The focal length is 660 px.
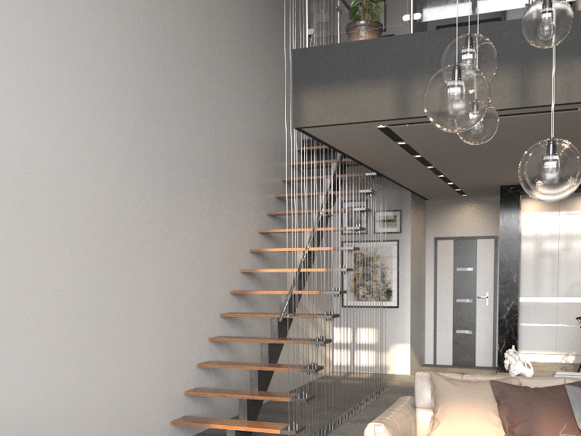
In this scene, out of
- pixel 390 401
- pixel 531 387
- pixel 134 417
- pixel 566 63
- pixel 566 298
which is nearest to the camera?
pixel 531 387

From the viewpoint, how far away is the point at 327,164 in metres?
8.52

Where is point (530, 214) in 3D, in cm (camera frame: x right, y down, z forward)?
(329, -4, 916)

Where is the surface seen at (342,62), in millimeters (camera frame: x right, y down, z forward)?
(397, -1159, 5294)

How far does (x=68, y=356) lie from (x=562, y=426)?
10.7 ft

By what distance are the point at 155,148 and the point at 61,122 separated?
1.13 m

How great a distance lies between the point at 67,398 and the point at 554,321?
22.3 ft

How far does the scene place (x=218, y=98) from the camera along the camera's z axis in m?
6.82

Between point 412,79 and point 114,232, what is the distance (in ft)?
8.17

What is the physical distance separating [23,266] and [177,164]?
2076 mm

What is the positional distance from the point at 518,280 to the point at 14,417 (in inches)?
267

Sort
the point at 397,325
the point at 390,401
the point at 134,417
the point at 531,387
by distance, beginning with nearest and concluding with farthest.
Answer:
the point at 531,387 < the point at 134,417 < the point at 390,401 < the point at 397,325

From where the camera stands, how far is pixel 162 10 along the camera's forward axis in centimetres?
596

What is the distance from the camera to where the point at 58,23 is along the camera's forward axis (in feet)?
15.5

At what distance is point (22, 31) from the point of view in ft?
14.5

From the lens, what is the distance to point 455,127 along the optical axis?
2435 mm

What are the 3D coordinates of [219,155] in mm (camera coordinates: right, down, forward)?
(-700, -598, 6778)

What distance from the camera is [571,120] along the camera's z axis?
5.18m

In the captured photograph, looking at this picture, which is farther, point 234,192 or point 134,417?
point 234,192

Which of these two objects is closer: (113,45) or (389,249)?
(113,45)

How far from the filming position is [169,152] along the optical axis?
19.4 ft

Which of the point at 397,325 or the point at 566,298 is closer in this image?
the point at 566,298

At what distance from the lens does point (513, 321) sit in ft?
28.9
